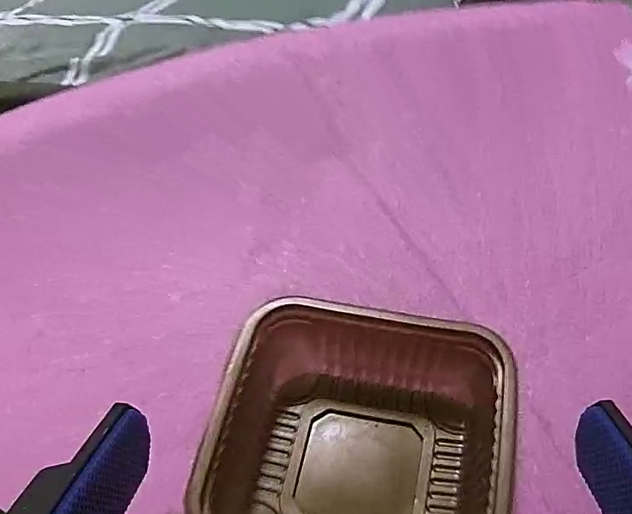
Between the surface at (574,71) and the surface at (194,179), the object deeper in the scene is the surface at (574,71).
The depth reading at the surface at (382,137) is 21cm.
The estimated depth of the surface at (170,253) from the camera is 18cm.
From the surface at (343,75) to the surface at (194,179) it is 9cm.
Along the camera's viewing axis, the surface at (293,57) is 24cm out.
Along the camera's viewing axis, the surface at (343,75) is 24cm out.
